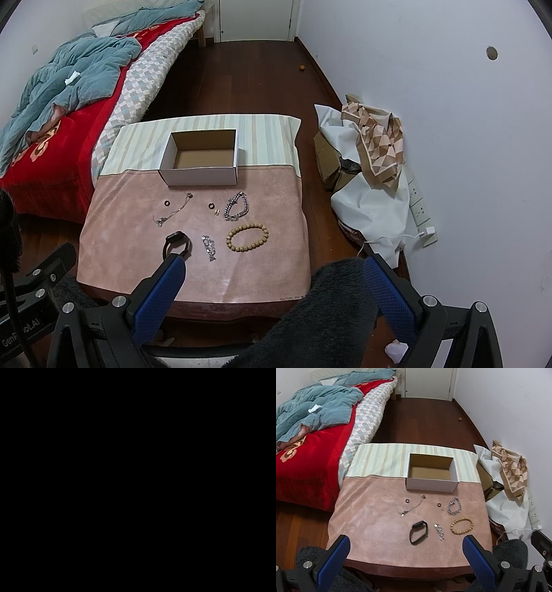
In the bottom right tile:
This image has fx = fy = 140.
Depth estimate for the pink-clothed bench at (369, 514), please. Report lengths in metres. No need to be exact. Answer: 0.43
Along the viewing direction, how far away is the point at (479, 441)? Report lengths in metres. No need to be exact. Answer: 1.47
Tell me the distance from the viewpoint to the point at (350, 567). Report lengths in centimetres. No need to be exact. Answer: 33
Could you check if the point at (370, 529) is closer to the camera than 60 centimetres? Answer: Yes
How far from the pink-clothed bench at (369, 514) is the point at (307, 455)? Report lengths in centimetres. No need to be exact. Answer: 45
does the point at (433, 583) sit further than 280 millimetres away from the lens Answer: Yes
